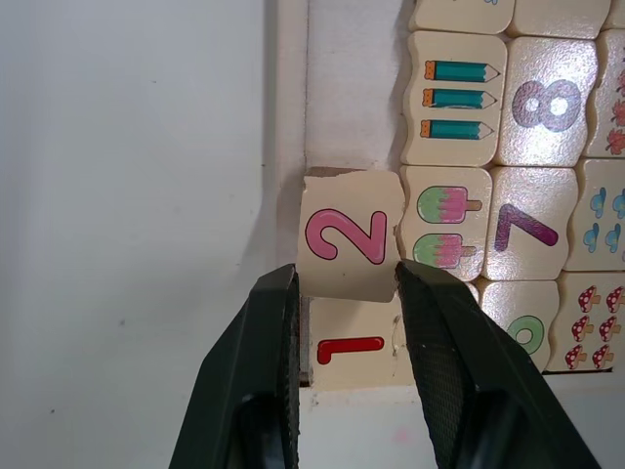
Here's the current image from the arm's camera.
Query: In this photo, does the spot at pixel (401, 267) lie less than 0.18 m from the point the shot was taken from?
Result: Yes.
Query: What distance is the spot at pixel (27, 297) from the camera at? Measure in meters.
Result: I'd estimate 0.109 m.
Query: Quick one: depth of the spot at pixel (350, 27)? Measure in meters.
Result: 0.102 m or so.
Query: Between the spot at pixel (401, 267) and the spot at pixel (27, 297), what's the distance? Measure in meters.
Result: ~0.105 m
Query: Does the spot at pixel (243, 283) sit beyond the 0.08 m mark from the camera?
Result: Yes.
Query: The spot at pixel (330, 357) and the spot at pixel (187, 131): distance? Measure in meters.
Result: Somewhere around 0.078 m.
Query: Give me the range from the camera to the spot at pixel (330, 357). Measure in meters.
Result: About 0.119 m.
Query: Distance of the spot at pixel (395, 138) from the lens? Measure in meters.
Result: Approximately 0.109 m.
